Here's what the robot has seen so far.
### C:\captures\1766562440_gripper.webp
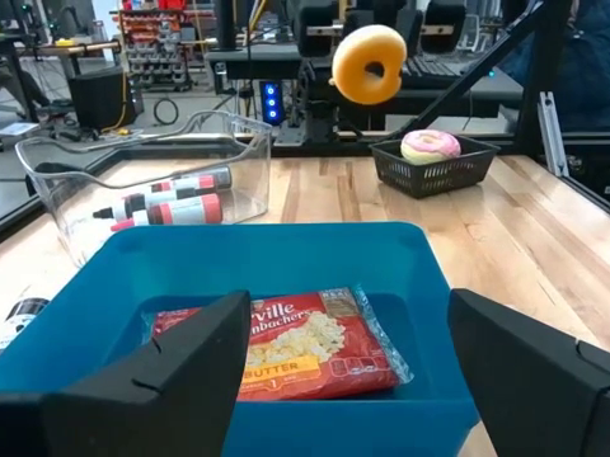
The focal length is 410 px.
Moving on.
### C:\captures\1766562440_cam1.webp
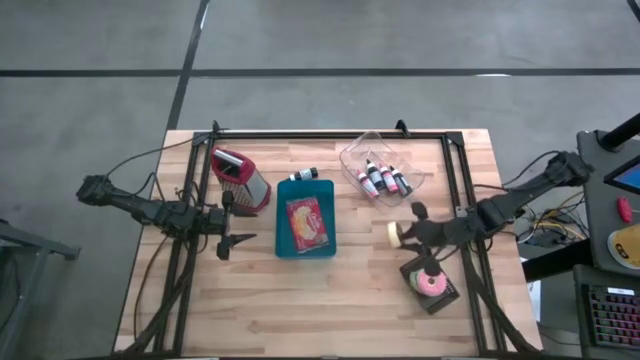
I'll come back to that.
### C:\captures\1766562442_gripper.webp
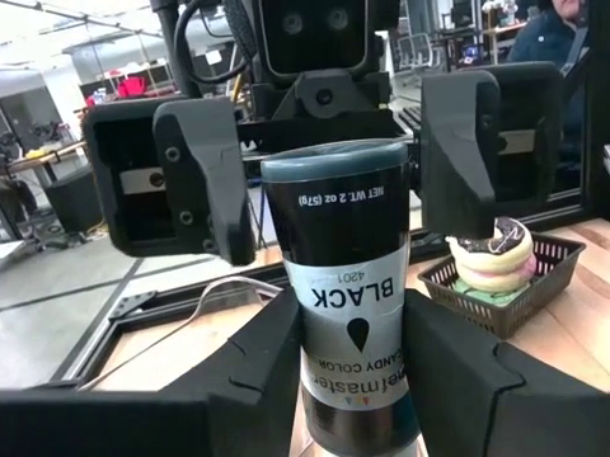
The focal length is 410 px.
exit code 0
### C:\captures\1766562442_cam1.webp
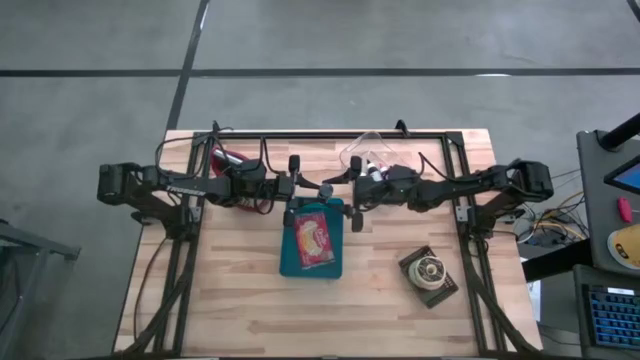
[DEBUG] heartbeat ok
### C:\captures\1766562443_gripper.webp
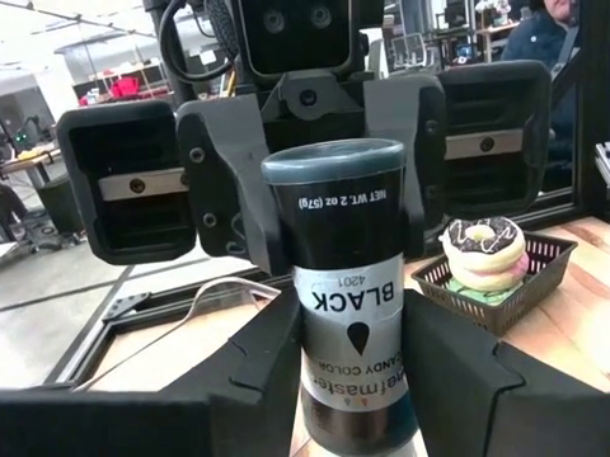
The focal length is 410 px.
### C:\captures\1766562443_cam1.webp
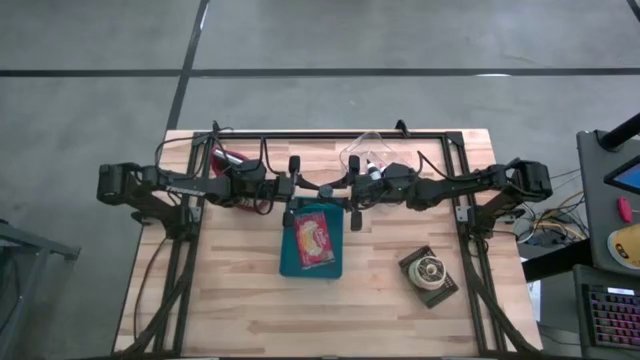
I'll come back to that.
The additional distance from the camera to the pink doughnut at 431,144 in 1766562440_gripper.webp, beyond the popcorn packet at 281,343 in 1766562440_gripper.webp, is 28 cm.
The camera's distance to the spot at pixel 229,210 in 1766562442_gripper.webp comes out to 10 cm.
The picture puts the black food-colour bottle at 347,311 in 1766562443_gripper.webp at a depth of 9 cm.
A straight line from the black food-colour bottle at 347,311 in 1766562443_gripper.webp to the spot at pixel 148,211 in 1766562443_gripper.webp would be 11 cm long.
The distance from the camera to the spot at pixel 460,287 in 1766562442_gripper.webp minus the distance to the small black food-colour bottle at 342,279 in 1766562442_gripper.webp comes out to 37 cm.
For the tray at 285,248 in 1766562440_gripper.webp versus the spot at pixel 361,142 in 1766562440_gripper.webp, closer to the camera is the tray at 285,248 in 1766562440_gripper.webp.
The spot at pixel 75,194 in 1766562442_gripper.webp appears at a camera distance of 392 cm.
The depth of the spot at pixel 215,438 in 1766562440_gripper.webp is 8 cm.
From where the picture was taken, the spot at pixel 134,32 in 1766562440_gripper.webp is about 487 cm away.
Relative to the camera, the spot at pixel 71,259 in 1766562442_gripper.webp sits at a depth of 366 cm.
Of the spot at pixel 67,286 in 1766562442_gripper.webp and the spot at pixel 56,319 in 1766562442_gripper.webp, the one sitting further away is the spot at pixel 67,286 in 1766562442_gripper.webp.
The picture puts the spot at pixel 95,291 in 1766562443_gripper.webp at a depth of 290 cm.
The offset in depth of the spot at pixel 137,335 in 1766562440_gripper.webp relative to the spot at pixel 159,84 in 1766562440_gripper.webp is -486 cm.
